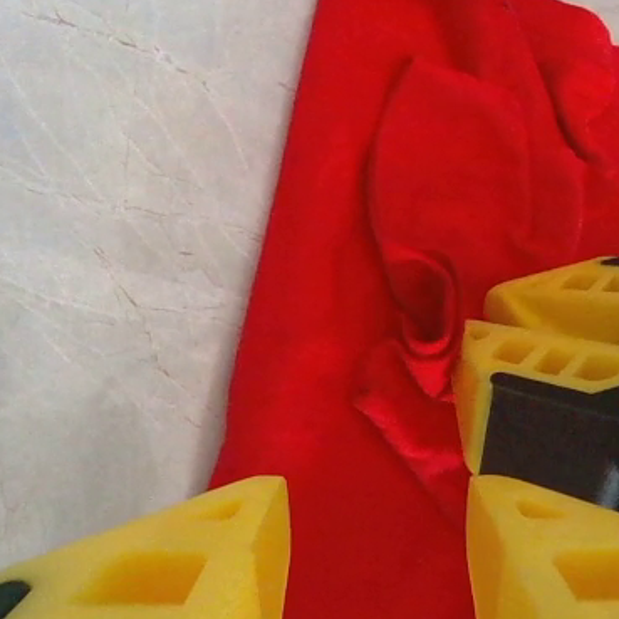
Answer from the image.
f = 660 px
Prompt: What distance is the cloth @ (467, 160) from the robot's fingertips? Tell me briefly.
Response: The gap between the jaw tips and the cloth @ (467, 160) is about 13.8 centimeters.

